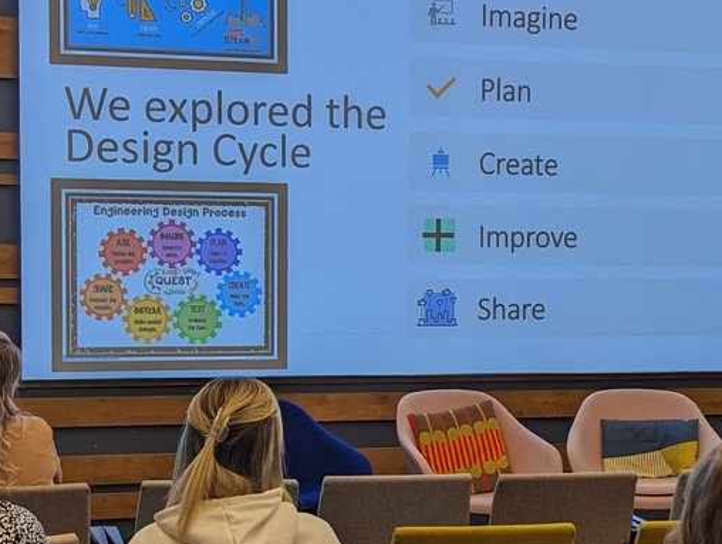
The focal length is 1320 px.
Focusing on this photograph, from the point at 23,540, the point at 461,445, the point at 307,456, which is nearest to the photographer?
the point at 23,540

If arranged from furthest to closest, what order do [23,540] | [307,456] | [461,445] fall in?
[461,445] → [307,456] → [23,540]

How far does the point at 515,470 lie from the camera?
587 cm

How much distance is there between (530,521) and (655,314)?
274cm

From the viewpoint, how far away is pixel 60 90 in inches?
228

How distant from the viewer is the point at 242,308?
5991 mm

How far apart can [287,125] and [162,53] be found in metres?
0.63

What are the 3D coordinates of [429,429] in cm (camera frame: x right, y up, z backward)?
(30, -69, -571)

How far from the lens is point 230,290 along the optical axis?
19.6 feet

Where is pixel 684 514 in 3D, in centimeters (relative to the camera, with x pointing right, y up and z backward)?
(49, -37, -199)

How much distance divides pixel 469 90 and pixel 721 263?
1535 millimetres

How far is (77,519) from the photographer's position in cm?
363

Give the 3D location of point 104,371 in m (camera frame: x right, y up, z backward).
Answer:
(-1.13, -0.44, -5.85)

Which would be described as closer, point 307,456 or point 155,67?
point 307,456

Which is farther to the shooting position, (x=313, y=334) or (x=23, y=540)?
(x=313, y=334)

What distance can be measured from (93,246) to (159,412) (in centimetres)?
80

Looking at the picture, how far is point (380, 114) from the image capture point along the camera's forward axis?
6.15 m

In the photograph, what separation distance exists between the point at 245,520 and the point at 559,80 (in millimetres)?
4351

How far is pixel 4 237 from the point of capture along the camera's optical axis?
583 cm

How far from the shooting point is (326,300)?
20.0 feet

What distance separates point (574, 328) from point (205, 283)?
179cm

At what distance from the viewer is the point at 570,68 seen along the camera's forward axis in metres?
6.34

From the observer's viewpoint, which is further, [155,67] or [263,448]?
[155,67]
